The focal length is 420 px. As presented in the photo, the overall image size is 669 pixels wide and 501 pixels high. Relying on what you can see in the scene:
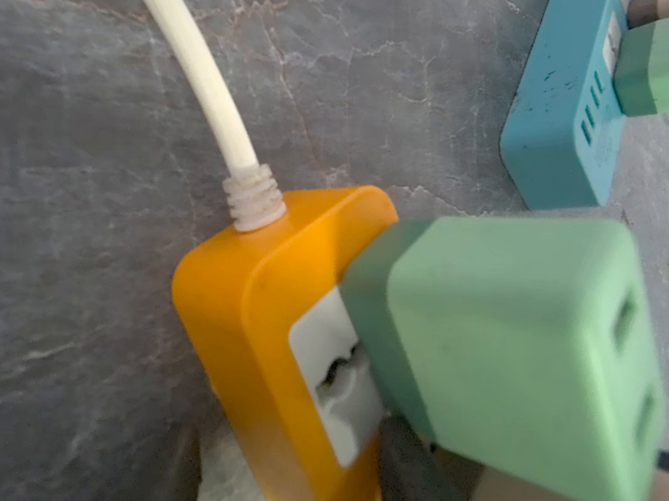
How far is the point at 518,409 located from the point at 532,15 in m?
0.228

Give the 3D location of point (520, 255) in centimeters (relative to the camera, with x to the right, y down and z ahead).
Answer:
(3.0, 0.0, 7.4)

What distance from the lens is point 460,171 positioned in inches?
7.31

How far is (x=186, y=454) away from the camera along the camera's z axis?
85mm

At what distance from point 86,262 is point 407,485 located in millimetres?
74

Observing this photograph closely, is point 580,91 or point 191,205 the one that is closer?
point 191,205

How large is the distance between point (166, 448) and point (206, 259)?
0.118 ft

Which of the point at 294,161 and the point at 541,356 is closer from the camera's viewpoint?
the point at 541,356

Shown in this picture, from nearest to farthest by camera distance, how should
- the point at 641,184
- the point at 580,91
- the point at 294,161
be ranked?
1. the point at 294,161
2. the point at 580,91
3. the point at 641,184

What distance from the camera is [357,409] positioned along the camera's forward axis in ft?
0.318

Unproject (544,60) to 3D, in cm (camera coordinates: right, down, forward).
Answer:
(10.4, -9.1, 22.1)

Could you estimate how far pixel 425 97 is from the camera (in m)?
0.167

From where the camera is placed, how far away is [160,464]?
7.8 cm

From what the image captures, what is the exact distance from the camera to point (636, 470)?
74 mm

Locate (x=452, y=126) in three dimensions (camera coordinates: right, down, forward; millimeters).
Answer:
(48, -50, 181)

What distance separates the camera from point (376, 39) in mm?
146

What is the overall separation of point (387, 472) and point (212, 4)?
0.363 feet

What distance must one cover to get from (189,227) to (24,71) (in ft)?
0.152

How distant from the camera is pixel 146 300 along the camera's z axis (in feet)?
0.307

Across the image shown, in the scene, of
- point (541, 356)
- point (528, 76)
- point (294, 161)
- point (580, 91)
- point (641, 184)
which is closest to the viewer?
point (541, 356)

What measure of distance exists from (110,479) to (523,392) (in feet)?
0.274

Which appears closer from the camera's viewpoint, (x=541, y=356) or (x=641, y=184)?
(x=541, y=356)

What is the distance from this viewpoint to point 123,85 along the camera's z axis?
0.087 m
